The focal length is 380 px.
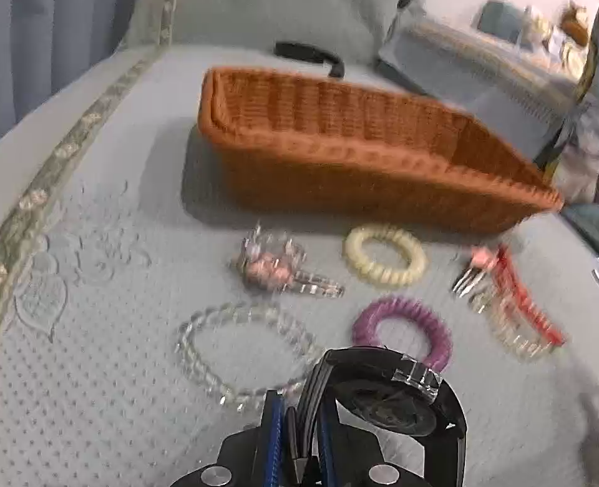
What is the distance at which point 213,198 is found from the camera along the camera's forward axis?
0.268m

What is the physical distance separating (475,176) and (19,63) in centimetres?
69.8

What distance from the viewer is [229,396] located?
0.492 feet

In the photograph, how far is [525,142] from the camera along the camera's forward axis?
565 mm

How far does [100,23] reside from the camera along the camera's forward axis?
2.637 feet

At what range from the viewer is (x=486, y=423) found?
161mm

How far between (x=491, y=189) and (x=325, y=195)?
115 mm

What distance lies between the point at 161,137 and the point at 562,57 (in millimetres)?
1435

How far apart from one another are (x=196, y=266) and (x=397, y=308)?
11.5 cm

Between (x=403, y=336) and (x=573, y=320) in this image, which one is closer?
(x=403, y=336)

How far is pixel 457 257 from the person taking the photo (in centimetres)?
27.2

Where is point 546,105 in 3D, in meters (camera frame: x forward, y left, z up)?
(0.537, -0.420, 0.258)

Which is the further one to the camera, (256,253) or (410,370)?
(256,253)

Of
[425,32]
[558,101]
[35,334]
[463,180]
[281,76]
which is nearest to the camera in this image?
[35,334]

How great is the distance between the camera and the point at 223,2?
0.943 metres

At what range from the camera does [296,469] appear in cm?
9.0

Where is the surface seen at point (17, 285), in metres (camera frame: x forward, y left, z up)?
(0.173, 0.159, -0.017)

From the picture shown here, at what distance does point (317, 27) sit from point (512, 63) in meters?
0.605

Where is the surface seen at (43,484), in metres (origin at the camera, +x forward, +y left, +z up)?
(0.099, 0.098, -0.085)

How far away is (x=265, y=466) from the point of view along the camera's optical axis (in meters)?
0.074

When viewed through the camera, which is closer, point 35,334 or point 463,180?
point 35,334

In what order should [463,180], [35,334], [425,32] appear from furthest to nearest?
[425,32]
[463,180]
[35,334]

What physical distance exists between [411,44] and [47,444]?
1.160 metres
